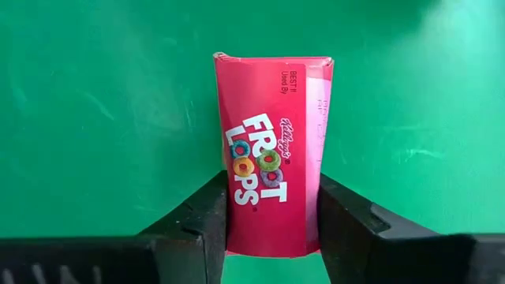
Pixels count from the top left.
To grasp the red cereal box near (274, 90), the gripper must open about 33 mm.
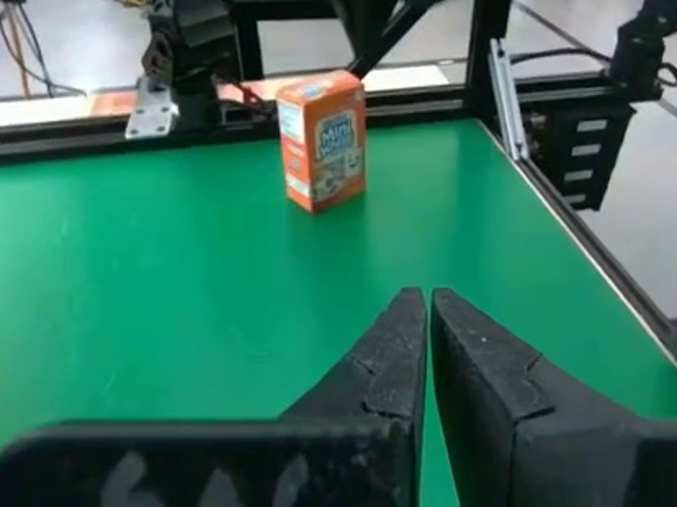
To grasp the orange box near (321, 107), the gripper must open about 84 mm.
